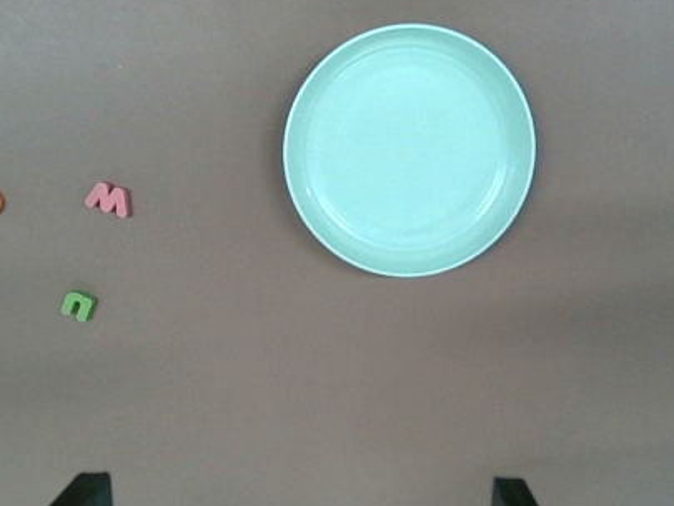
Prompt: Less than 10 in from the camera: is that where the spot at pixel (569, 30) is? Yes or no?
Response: no

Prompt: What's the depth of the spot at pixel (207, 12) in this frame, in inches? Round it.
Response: 20 in

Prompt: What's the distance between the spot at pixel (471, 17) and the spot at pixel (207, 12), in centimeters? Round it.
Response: 21 cm

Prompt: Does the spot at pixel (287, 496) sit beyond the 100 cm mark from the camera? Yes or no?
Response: no

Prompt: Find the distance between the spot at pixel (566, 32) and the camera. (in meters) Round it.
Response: 0.51 m

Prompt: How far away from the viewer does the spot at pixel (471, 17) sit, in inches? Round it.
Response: 20 in

